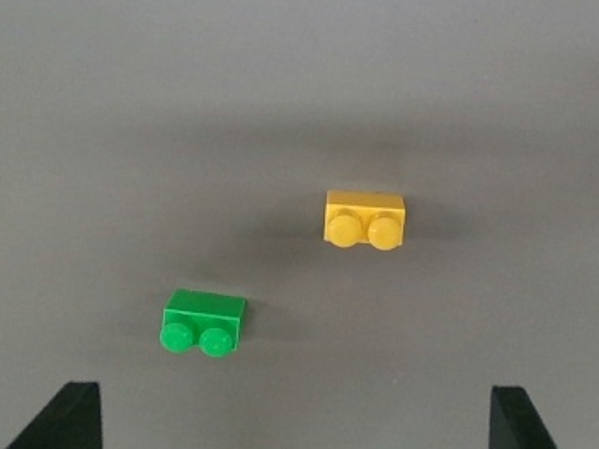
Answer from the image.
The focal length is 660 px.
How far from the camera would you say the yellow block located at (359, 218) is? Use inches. Approx. 20.2 inches
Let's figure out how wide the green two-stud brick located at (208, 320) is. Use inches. Approx. 2.5 inches
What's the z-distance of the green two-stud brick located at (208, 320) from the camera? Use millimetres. Approx. 537 millimetres
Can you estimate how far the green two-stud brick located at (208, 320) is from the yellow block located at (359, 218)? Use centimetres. Approx. 15.2 centimetres
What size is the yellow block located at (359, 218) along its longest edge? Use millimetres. Approx. 63 millimetres
